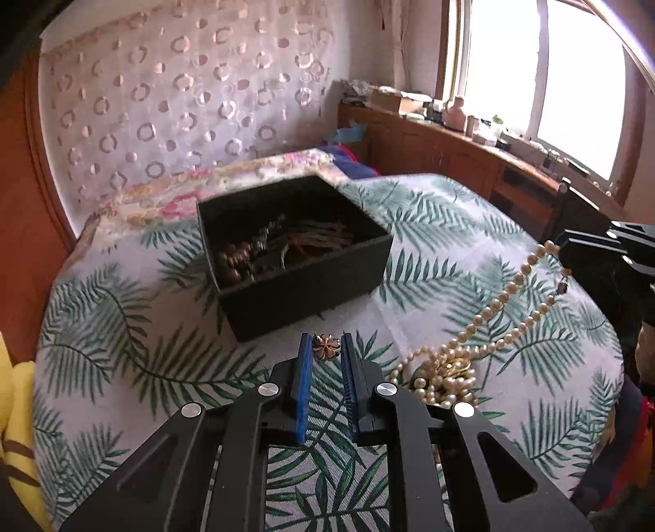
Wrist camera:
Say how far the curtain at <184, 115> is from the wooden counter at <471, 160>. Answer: 189.2 centimeters
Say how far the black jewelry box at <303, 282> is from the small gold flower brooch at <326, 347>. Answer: 5.0 centimeters
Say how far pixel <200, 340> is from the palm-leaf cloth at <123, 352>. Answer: 7.7 centimeters
